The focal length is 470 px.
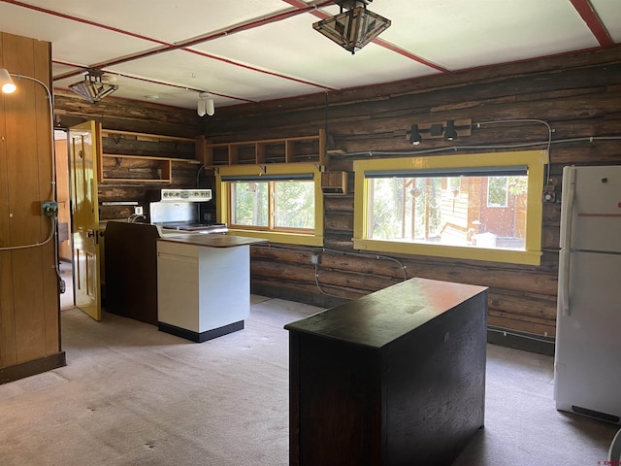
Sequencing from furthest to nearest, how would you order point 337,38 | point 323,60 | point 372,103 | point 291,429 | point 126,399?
point 372,103 → point 323,60 → point 126,399 → point 337,38 → point 291,429

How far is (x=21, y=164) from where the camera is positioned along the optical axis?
3.47m

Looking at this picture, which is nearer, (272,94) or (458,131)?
(458,131)

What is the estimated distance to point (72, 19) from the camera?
3.07 meters

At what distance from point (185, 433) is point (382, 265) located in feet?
9.46

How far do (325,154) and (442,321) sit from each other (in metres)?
3.33

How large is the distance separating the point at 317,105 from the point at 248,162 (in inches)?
49.6

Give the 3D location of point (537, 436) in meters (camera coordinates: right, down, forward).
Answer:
(1.35, 1.22, 2.81)

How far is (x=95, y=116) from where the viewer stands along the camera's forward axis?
5.55m

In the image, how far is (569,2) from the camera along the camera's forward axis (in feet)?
9.05

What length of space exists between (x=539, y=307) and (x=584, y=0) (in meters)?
2.49

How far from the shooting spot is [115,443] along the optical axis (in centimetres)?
270

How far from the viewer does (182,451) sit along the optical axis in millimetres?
2615

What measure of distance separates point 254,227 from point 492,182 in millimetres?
3149

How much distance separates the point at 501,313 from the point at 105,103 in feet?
16.3

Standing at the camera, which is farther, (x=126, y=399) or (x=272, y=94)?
(x=272, y=94)

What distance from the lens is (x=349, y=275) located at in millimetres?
5379

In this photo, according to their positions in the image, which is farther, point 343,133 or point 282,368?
point 343,133

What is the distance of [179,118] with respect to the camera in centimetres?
641

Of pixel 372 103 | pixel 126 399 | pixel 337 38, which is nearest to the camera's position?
pixel 337 38

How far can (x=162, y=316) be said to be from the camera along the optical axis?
465 centimetres

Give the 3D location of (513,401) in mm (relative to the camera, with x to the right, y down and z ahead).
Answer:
(1412, 1170, 3268)

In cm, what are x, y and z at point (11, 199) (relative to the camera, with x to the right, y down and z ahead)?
(-218, -24, 343)
